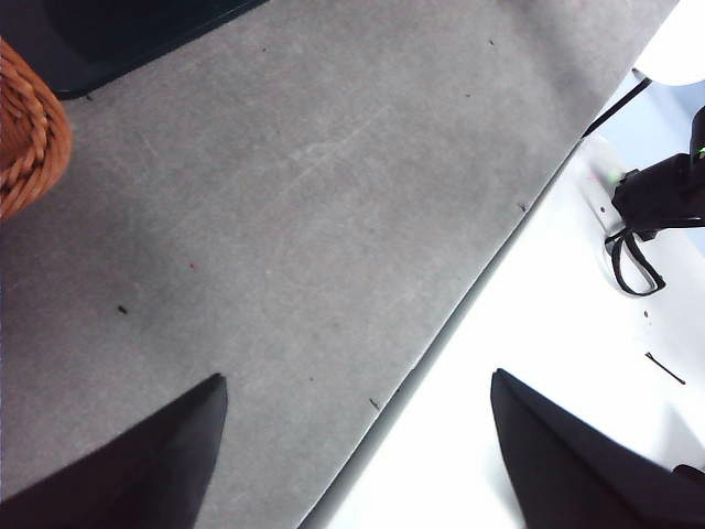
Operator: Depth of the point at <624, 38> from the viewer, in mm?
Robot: 582 mm
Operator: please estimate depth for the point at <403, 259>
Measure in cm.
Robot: 35.9 cm
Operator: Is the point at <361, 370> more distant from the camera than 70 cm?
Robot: nope
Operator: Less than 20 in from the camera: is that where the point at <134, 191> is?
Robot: yep
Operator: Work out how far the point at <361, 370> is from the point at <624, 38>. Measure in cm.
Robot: 52.0 cm
